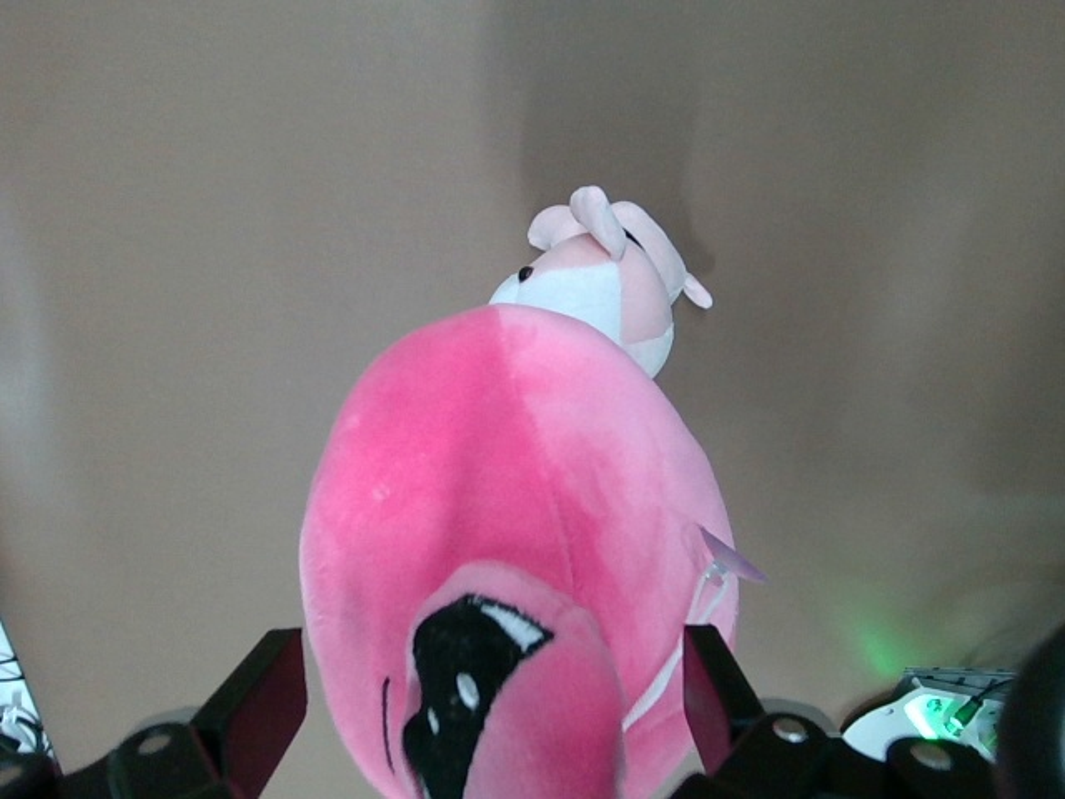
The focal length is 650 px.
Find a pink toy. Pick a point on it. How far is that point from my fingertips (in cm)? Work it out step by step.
Where the fingertips would meet: pixel (494, 636), depth ≈ 16.4 cm
Pink toy: pixel (516, 545), depth ≈ 15.5 cm
Forward = object depth − fingertip depth = 15.5 − 16.4 = -0.9 cm
Right of the fingertips ≈ 0.6 cm
Down from the fingertips ≈ -2.5 cm
Total distance = √(forward² + right² + down²) = √((-0.9)² + 0.6² + (-2.5)²) = 2.7 cm
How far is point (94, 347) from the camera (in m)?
0.530
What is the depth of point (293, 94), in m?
0.451
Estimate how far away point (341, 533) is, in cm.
16.5
